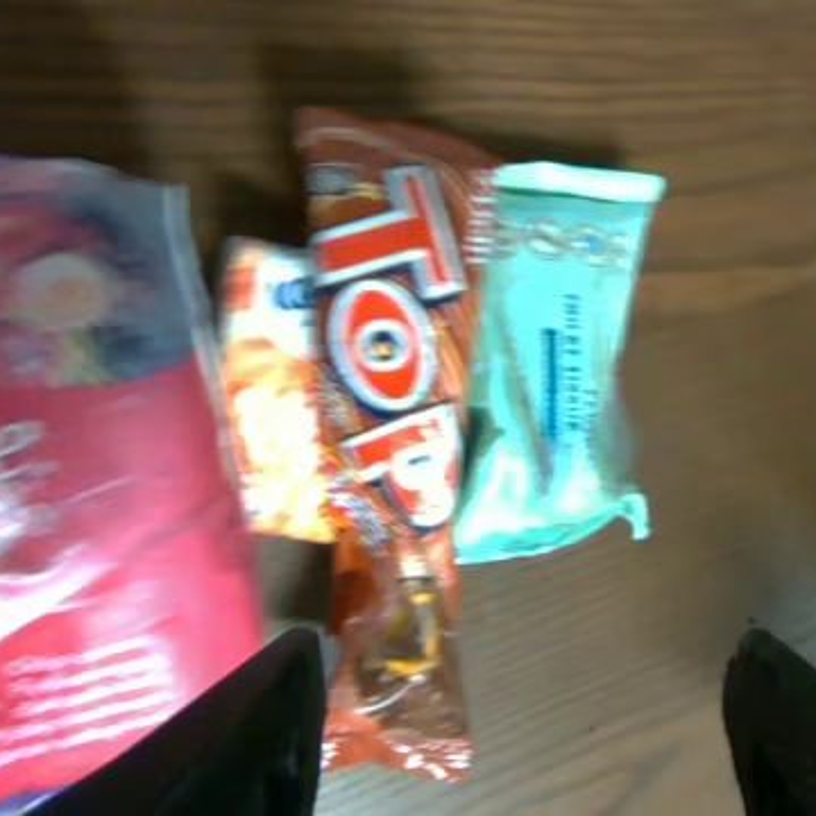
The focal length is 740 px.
Question: Report fingertip-to-package at pixel <549, 483> range.
Answer: Looks like 0.128 m.

Question: To aim the TCP right at the packet at pixel <393, 173>, is that up or down in the image?
Answer: Move up in the image.

Question: In order to align with the packet at pixel <393, 173>, should the arm translate left or right?
Answer: That's left.

Question: How far to go forward till I'm level with the packet at pixel <393, 173>?
Answer: Still 0.113 m.

